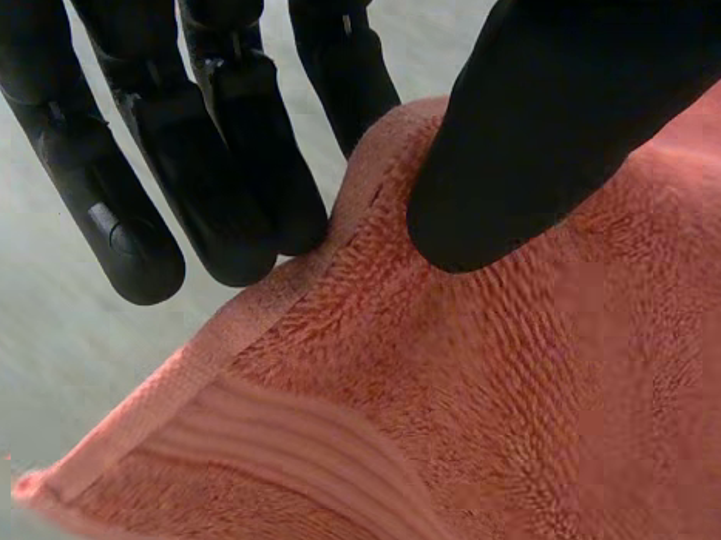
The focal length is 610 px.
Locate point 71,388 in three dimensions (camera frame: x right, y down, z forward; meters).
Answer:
(-0.257, 0.105, 0.516)

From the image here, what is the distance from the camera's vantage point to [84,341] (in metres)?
0.530

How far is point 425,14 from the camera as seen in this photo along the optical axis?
0.700 metres

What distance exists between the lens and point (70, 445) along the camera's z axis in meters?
0.502

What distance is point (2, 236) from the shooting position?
544 mm

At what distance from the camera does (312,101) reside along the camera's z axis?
64.4 centimetres

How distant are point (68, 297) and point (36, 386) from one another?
3.36 inches

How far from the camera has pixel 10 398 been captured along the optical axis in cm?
50.4

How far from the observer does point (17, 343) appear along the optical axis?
20.42 inches

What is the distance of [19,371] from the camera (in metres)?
0.512

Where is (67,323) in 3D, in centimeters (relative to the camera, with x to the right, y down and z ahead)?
(-26.8, 4.9, 53.2)

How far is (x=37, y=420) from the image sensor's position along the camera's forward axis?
50.3 cm

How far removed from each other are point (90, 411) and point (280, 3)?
0.473 m

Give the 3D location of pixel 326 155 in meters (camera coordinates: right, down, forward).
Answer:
(-0.036, -0.118, 0.628)
